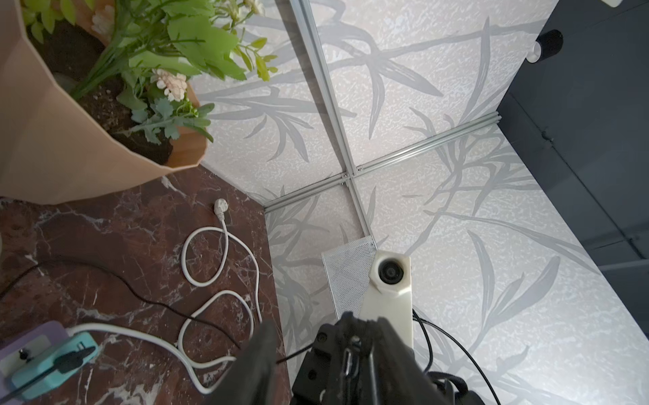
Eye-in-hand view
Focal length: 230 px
State the lateral offset of the teal charger with respect to the gripper tips. -> Left by 23.4 centimeters
I want to point straight at the teal charger. In my camera view, up or down? -> Down
Project the fingertip-to-teal charger vector onto the approach axis: how long is it? -> 7.8 centimeters
